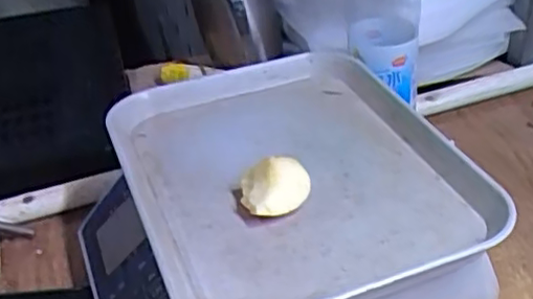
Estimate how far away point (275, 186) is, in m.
0.409
